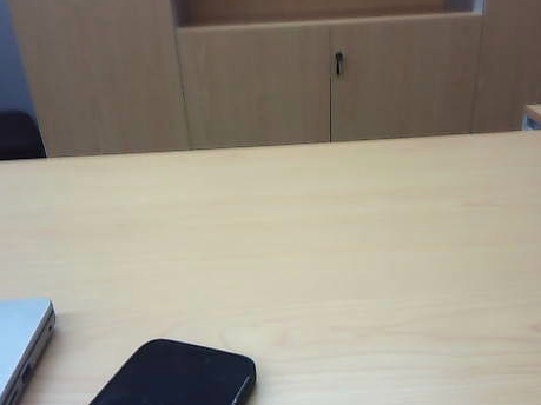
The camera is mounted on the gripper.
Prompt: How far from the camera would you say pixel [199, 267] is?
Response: 17.7 inches.

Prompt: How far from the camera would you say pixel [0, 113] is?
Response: 91.1 inches.

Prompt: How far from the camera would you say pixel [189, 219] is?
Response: 21.1 inches.

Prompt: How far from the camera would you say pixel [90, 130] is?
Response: 75.6 inches.

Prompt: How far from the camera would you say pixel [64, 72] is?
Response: 72.3 inches.

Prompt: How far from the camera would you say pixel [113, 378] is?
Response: 12.5 inches.

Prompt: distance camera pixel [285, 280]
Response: 16.7 inches.

